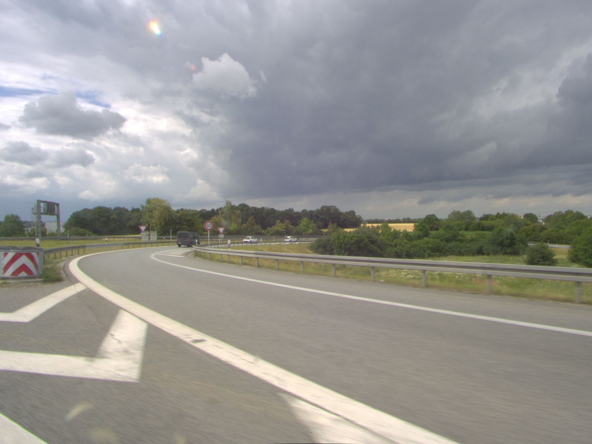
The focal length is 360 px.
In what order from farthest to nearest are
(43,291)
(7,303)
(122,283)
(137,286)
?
(122,283) > (137,286) > (43,291) > (7,303)

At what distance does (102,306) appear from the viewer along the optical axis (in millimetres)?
7568

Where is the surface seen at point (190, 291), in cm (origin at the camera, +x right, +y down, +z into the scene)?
(-289, 182, 1008)

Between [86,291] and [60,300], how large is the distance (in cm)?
139

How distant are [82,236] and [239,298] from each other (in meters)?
78.4

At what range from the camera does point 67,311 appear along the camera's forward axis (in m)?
7.06

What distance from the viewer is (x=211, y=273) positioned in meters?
15.2

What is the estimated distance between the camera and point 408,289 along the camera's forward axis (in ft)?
34.0

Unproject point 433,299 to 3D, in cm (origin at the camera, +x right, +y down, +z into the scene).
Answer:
(335, 181, 868)

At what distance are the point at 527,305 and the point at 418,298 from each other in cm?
235

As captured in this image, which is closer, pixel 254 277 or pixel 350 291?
pixel 350 291

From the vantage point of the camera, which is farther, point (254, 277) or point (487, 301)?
point (254, 277)

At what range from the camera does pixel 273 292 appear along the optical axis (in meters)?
10.00

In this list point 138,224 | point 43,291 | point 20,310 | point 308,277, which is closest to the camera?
point 20,310

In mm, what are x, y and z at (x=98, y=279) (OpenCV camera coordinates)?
(-6560, 1860, 12348)

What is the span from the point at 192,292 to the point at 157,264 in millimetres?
11694

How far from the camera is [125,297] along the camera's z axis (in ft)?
28.9

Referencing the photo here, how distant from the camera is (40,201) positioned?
7116cm

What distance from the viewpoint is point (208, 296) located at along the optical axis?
29.9ft

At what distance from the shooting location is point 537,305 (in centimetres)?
775

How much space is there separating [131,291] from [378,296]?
6.50m

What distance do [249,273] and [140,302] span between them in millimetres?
7345

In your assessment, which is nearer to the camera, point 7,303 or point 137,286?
point 7,303
